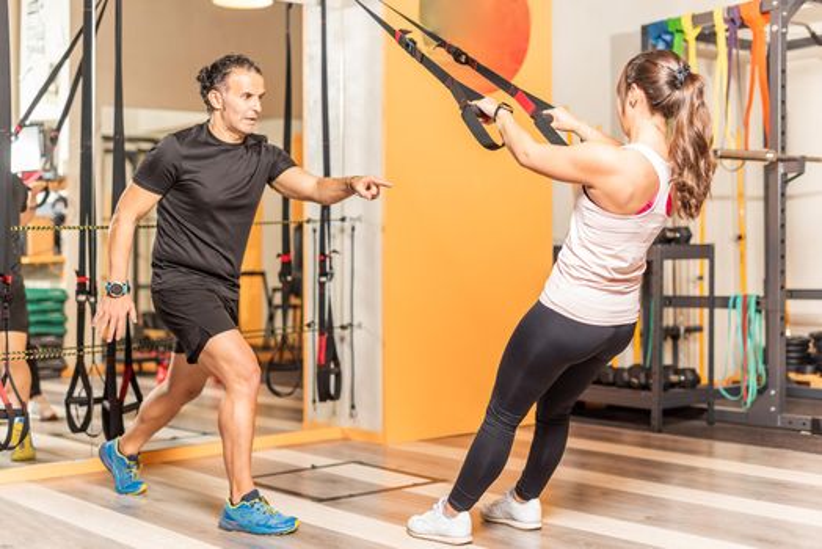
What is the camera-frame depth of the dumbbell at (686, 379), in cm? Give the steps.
Edges: (669, 380), (700, 380)
True span across the line of sight ≈ 15.6 cm
Span in pixels = 700 - 669 = 31 px
Focal length ≈ 1120 px
Depth = focal length × true span / span in pixels = 1120 × 15.6 / 31 = 563.6 cm
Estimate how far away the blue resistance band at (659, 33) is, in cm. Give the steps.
Edges: (643, 34), (672, 34)
True span across the line of sight ≈ 14.8 cm
Span in pixels = 672 - 643 = 29 px
Depth = focal length × true span / span in pixels = 1120 × 14.8 / 29 = 571.6 cm
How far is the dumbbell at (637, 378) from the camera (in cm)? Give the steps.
Edges: (639, 363), (639, 389)
True span across the line of sight ≈ 12.2 cm
Span in pixels = 389 - 363 = 26 px
Depth = focal length × true span / span in pixels = 1120 × 12.2 / 26 = 525.5 cm
